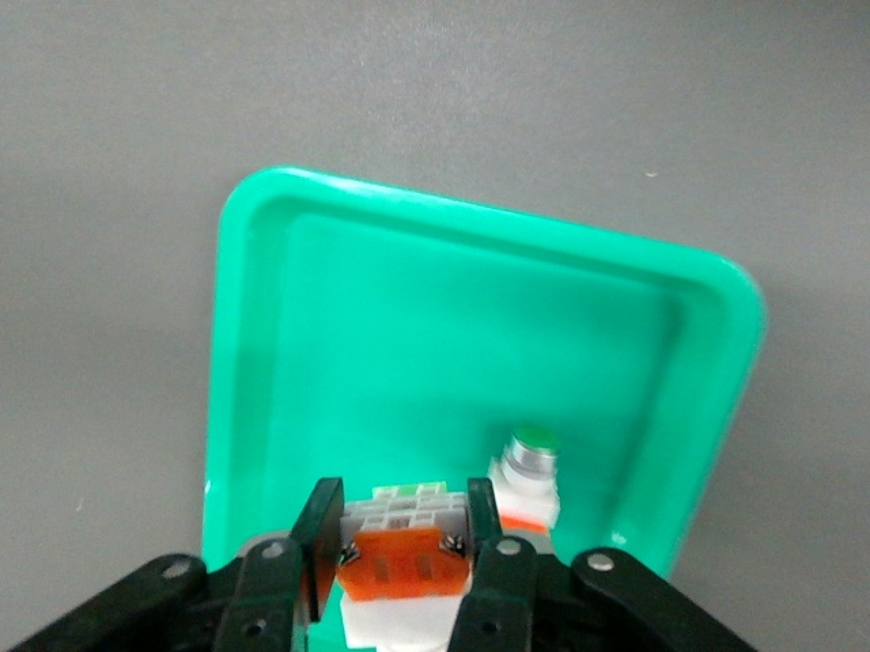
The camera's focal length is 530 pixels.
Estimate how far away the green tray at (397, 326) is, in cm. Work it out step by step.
Actual span ≈ 26.6 cm
Edges: (213, 365), (739, 394)
Span in the image = √((739 − 213)² + (394 − 365)²) = 527 px
Distance from the camera = focal length × actual span / span in the image = 530 × 26.6 / 527 = 26.8 cm
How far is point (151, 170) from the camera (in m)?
0.283
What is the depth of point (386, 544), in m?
0.142
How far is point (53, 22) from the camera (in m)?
0.267
